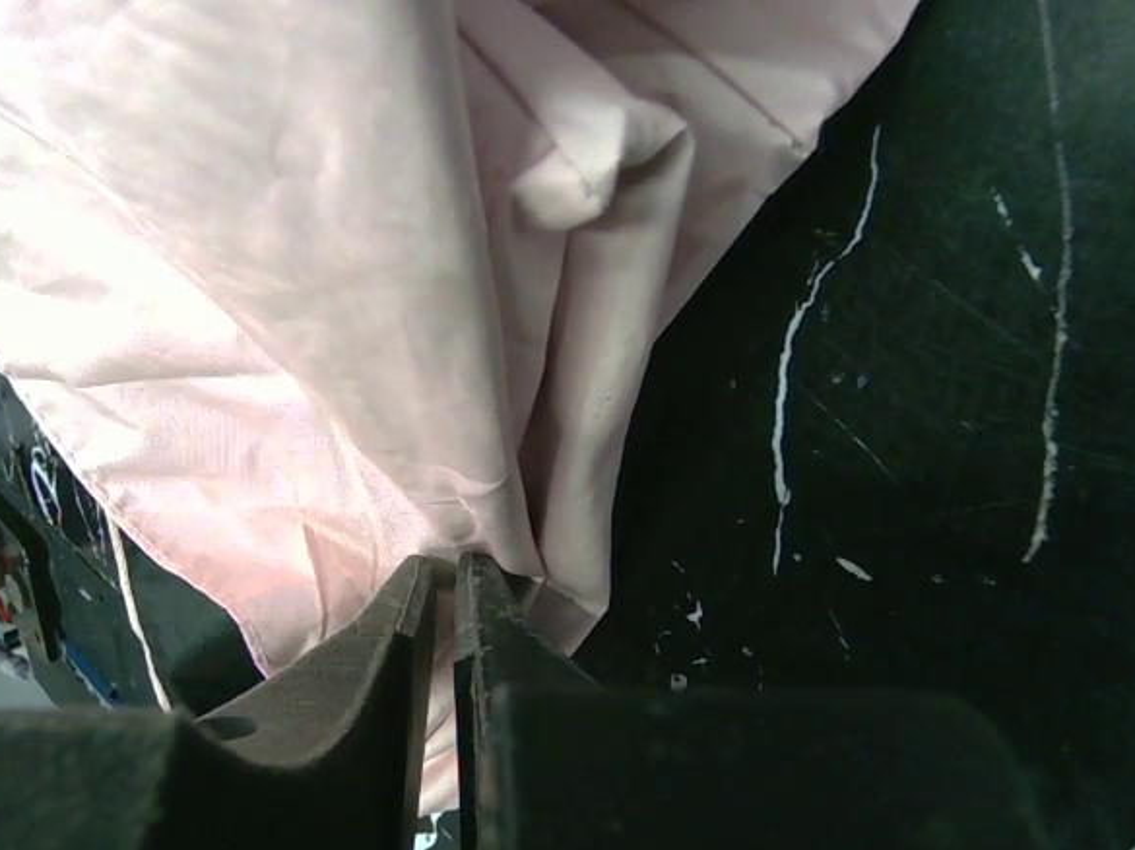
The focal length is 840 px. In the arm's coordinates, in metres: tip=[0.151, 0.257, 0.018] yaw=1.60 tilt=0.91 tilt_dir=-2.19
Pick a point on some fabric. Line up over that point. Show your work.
Fabric: pixel (356, 222)
Where the gripper would land: (474, 558)
Gap right in the picture: about 0.014 m (as if seen from straight overhead; perspective puts the point's pixel left of the landing spot)
Gap up in the picture: about 0.062 m
Picture right, in the arm's axes = (cos(yaw), sin(yaw)) = (cos(1.60), sin(1.60)) = (-0.029, 1.000)
Picture up, in the arm's axes = (-sin(yaw), cos(yaw)) = (-1.000, -0.029)
Move = gap right * picture right + gap up * picture up = 0.014 * (-0.029, 1.000) + 0.062 * (-1.000, -0.029) = (-0.062, 0.012) m
Target = tip + move = (0.151, 0.257) + (-0.062, 0.012) = (0.089, 0.269) m
Distance to move = sqrt((-0.062)^2 + 0.012^2) = 0.063 m
Lined up before moving (within 0.02 m)? 0.063 >= 0.02, so no
